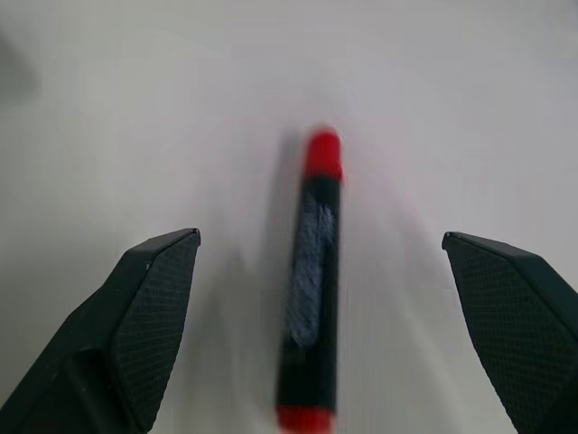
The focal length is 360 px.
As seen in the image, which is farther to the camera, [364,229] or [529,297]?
[364,229]

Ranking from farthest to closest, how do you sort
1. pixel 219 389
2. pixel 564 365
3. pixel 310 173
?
1. pixel 310 173
2. pixel 219 389
3. pixel 564 365

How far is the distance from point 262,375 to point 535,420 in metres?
0.07

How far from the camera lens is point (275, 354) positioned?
11.7 centimetres

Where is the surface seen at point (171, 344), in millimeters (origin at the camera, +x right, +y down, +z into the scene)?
(-26, 29, 80)

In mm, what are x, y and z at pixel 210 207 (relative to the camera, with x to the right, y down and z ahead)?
(-29, -4, 141)

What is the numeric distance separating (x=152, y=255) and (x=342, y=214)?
0.09 m

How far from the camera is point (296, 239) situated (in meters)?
0.13

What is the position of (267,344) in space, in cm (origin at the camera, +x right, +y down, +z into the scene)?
(-0.5, 4.2, 11.7)

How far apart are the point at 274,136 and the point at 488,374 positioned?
0.419 ft

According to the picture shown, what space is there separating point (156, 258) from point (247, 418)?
0.199ft

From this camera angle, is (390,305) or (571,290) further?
(390,305)

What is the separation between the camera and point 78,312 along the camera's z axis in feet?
0.20

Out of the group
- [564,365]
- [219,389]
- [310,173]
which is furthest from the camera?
[310,173]

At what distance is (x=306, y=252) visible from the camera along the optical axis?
0.12 meters

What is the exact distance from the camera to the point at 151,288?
70 mm

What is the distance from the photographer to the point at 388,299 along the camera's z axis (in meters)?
0.13

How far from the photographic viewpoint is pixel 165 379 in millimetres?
77

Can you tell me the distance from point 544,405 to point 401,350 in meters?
0.06

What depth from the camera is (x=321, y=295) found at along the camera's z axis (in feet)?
0.37

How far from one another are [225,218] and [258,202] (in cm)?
1.6

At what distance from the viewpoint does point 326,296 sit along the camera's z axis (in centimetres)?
11.4

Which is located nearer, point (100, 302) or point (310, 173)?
point (100, 302)
